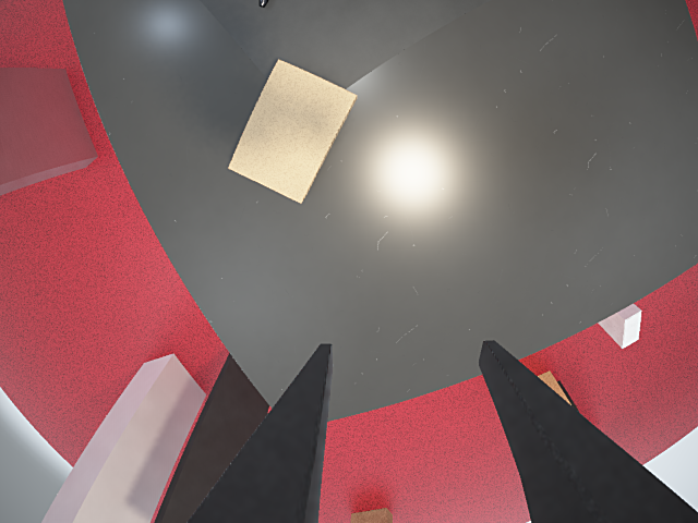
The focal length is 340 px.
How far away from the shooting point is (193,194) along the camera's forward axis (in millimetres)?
422

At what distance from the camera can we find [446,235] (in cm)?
43.9

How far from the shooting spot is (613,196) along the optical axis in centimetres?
40.5

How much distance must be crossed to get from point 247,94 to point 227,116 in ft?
0.123

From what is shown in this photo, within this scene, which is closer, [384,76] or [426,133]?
[384,76]

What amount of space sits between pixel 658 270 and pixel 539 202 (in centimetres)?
33.8

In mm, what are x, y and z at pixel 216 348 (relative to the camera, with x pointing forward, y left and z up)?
(1652, 699, -457)

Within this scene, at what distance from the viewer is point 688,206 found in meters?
0.398

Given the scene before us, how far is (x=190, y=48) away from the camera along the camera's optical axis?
1.126 feet

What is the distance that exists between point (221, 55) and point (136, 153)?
183mm

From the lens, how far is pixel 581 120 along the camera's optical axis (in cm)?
36.5

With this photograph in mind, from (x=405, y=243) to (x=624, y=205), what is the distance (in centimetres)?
37.2

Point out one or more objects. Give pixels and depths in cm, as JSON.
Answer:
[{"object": "box", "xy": [291, 131], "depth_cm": 34.5}]

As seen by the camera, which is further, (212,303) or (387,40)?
(212,303)

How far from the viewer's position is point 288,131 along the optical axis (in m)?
0.345

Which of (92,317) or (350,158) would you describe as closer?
(350,158)

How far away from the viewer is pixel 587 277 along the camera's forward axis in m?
0.459

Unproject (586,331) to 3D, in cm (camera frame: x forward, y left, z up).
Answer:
(158.3, -136.2, -40.4)
